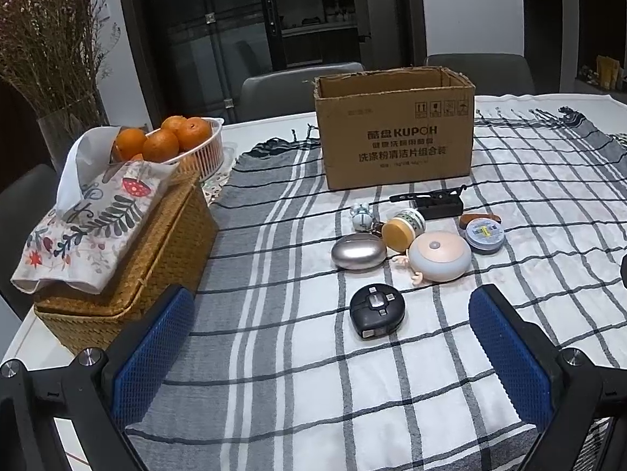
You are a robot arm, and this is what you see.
Which is narrower in reality: the black round gadget at <378, 304> or the cardboard box at <399, 126>? Answer: the black round gadget
Tell me whether the cardboard box at <399, 126> has to head closer to the camera or farther from the camera to reach the black round gadget at <378, 304>. Answer: closer
Starting at the black round gadget at <378, 304> in the picture, would you move down or up to reach the cardboard box at <399, 126>? Answer: up
I need the image direction: is the cardboard box at <399, 126> up or down from the small jar at <405, 226> in this shot? Answer: up
